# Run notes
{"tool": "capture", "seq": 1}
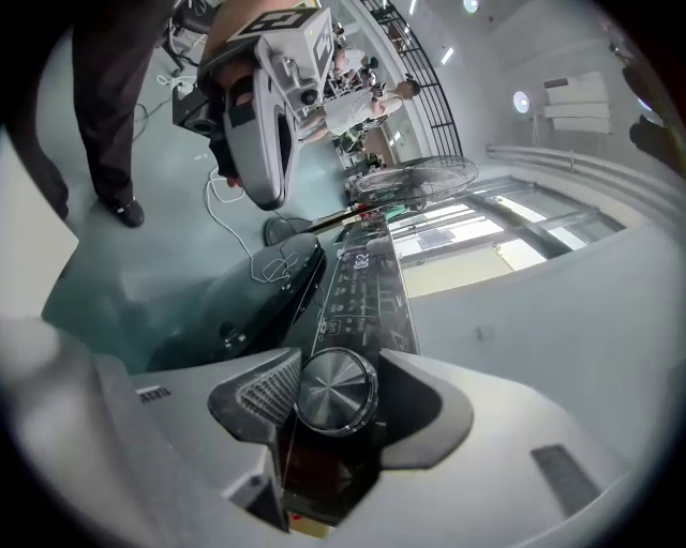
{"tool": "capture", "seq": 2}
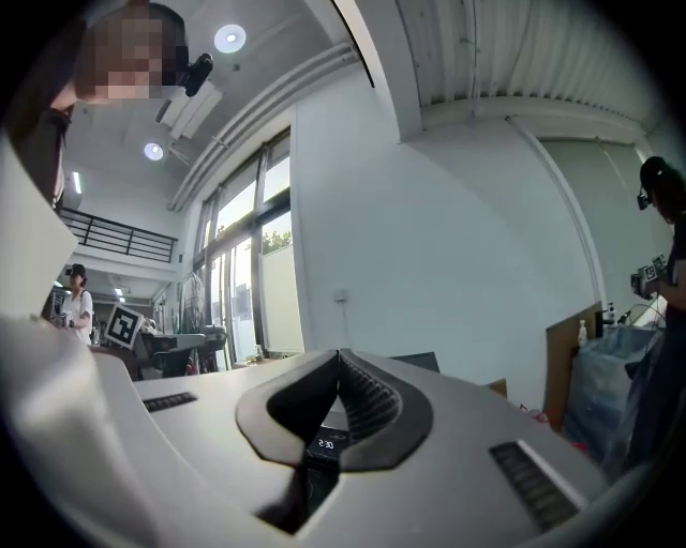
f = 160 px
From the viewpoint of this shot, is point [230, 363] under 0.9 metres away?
no
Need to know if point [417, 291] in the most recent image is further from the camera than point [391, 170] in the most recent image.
no
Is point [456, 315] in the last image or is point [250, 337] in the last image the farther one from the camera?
point [250, 337] in the last image
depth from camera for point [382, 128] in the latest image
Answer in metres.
roughly 1.26 metres
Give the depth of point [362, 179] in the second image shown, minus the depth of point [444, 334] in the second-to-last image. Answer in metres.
0.45 metres
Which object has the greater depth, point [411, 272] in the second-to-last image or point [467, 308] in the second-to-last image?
point [411, 272] in the second-to-last image
